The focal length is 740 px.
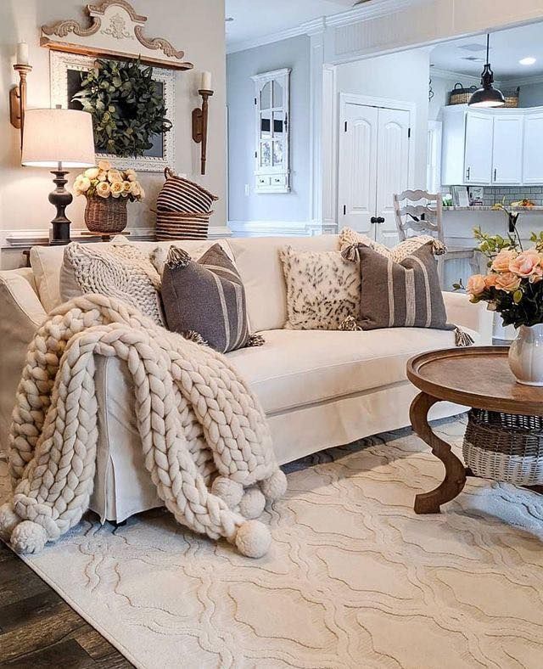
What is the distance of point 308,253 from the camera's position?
3.65 metres

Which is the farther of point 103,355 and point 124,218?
point 124,218

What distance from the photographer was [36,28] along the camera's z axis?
13.5ft

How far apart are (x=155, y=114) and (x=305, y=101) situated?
8.76 feet

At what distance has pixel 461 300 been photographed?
389 cm

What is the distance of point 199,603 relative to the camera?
199 cm

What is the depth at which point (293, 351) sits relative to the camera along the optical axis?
2.96 meters

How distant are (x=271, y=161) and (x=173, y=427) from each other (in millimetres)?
5362

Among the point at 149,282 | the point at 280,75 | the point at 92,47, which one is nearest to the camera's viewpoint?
the point at 149,282

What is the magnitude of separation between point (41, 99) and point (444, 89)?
6.82 m

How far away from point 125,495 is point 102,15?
3104 mm

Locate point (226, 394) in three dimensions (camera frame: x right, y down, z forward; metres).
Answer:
(-0.15, 0.20, 2.44)

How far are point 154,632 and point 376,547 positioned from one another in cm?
78

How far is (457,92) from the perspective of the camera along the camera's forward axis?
31.3ft

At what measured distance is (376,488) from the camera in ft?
9.21

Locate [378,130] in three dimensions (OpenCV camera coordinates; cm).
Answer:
(106, -202, 729)

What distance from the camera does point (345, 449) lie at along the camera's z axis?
3.28m

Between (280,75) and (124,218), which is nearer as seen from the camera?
(124,218)

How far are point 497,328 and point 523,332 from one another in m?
3.50

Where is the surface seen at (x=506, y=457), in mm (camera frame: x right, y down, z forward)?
(769, 402, 2418)

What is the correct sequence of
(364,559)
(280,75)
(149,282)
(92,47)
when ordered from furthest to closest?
(280,75) → (92,47) → (149,282) → (364,559)

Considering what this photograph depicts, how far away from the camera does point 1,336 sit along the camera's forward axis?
112 inches

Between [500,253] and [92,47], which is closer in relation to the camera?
[500,253]
